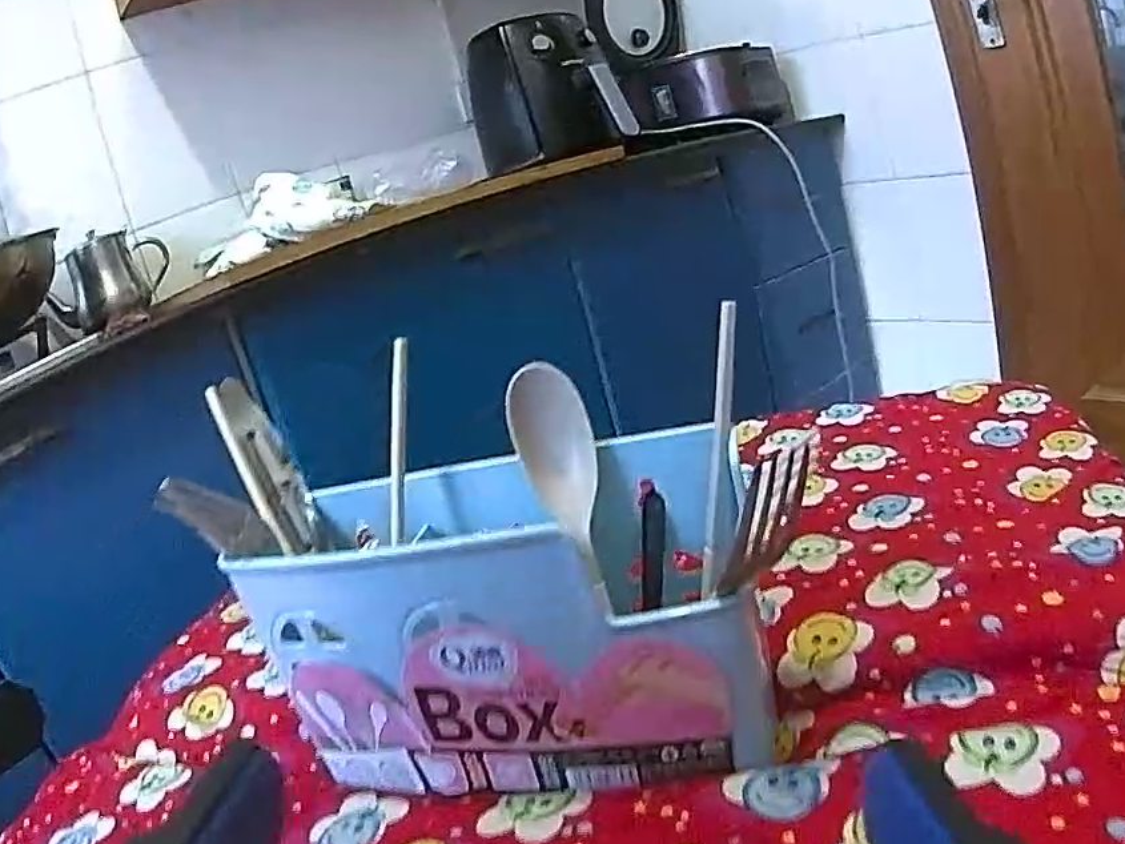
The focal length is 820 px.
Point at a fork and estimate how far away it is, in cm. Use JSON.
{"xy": [768, 495], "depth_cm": 22.5}
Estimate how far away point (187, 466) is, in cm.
77.0
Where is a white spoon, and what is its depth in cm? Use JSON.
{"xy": [562, 442], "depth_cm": 28.8}
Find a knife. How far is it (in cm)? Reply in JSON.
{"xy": [256, 455], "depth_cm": 32.3}
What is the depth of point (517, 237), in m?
1.000
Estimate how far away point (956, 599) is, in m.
0.313
